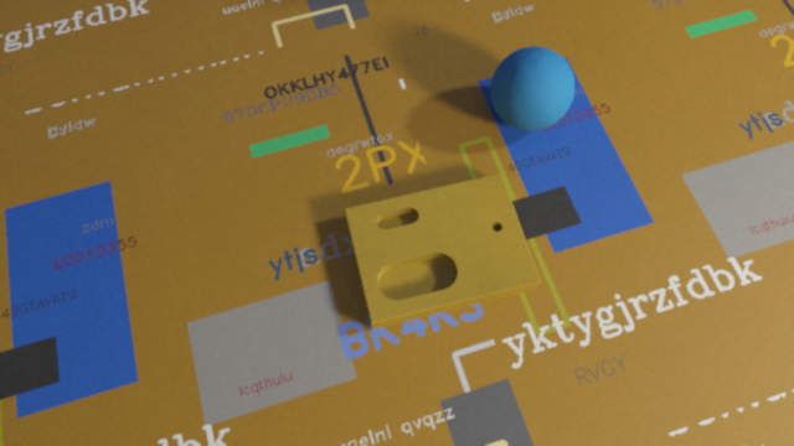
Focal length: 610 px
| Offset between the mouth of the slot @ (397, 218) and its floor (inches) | 0.2 |
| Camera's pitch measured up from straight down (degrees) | 24 |
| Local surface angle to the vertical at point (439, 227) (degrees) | 90 |
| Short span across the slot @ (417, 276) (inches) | 0.7 |
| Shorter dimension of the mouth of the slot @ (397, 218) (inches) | 0.3 |
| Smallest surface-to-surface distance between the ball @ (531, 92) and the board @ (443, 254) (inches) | 1.0 |
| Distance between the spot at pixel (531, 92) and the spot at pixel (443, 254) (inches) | 3.3 |
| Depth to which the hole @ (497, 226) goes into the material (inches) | 0.3 |
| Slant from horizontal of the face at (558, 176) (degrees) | 0 |
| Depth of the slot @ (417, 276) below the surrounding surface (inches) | 0.3 |
